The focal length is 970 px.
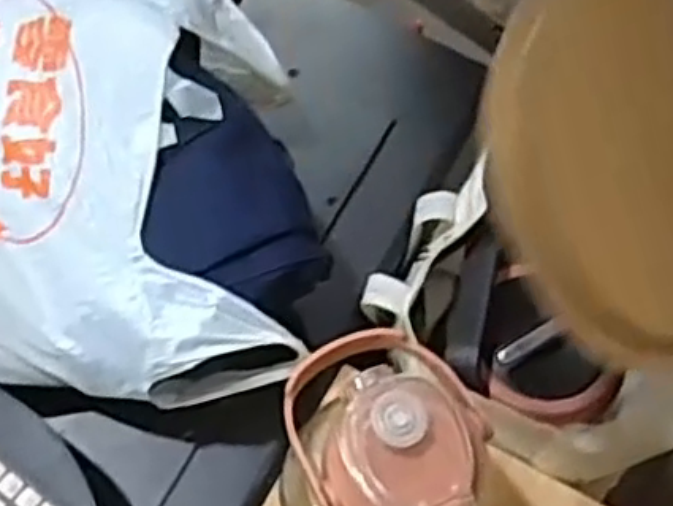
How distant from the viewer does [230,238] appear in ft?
1.954

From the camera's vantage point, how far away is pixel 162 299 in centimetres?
57.4

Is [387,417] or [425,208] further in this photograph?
[425,208]

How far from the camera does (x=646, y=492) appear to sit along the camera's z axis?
1332 millimetres

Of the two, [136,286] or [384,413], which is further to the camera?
[136,286]

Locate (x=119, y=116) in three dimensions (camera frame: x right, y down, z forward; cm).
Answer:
(-13.3, -8.4, 59.3)

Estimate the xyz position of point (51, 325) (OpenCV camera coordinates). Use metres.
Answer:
(-0.176, 0.045, 0.591)

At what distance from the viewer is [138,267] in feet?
1.892

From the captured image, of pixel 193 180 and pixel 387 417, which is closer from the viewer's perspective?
pixel 387 417

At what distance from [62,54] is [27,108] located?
40 mm

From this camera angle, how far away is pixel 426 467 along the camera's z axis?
501mm

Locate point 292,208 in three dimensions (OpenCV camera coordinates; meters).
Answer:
(-0.029, -0.029, 0.627)

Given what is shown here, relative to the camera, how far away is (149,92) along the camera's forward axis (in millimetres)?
594

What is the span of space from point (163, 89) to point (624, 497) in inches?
39.08

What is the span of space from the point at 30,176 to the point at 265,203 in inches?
5.75

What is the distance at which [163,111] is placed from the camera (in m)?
0.592

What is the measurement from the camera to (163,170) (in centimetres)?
59.2

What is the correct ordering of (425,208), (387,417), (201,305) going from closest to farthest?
1. (387,417)
2. (201,305)
3. (425,208)

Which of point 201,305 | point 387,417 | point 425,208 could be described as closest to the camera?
point 387,417

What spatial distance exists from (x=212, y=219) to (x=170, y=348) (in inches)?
3.32

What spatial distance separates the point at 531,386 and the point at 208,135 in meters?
0.287

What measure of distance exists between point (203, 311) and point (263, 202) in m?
0.086

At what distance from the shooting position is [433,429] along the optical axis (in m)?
0.509
